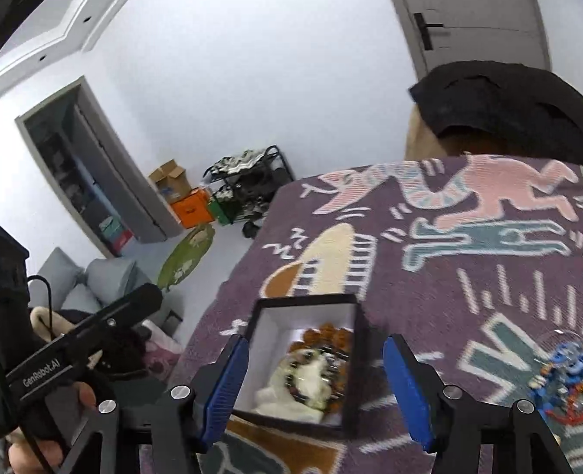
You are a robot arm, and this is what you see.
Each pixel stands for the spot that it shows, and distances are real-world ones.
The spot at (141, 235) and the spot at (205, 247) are 1.29m apart.
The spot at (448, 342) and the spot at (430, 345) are 0.02m apart.
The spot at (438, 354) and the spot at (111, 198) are 3.25m apart.
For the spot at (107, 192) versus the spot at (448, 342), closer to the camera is the spot at (448, 342).
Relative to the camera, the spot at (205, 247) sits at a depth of 2.18m.
